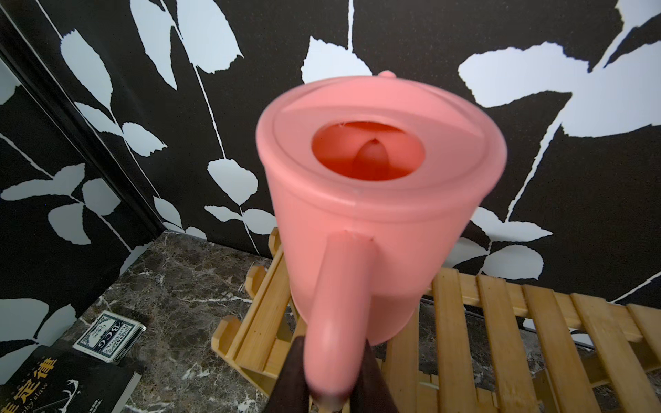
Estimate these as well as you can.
- What's the distance to the point at (283,14) from the camera position (mm)? Use a full sentence.
- Measured from the camera, the point at (283,14) is 232 mm away.
- What's the distance to the point at (127,327) from the camera position (mm)? Use a full sentence.
- Measured from the camera, the point at (127,327) is 429 mm away.
- What's the distance to the point at (53,149) from the camera position (mm)? Use a full sentence.
- Measured from the camera, the point at (53,149) is 421 mm away.
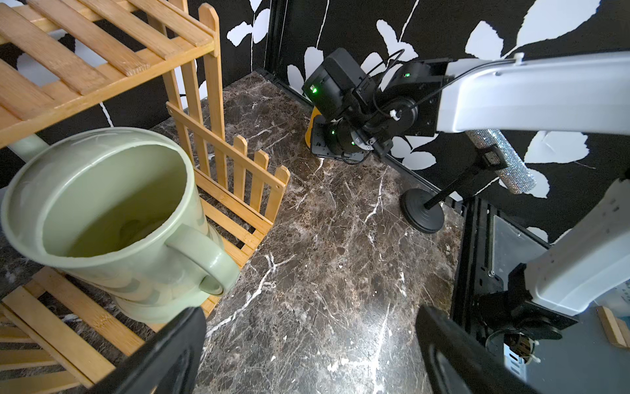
- What's the distance to the point at (252,71) from the camera position (mm)? Use a full sentence.
- Measured from the camera, the point at (252,71) is 676 mm away.
- What's the distance to the point at (547,297) from the camera position (mm)? Use a full sentence.
- Measured from the camera, the point at (547,297) is 309 mm away.
- What's the distance to the point at (64,22) from the camera position (mm)? Use a full sentence.
- Measured from the camera, the point at (64,22) is 163 mm away.
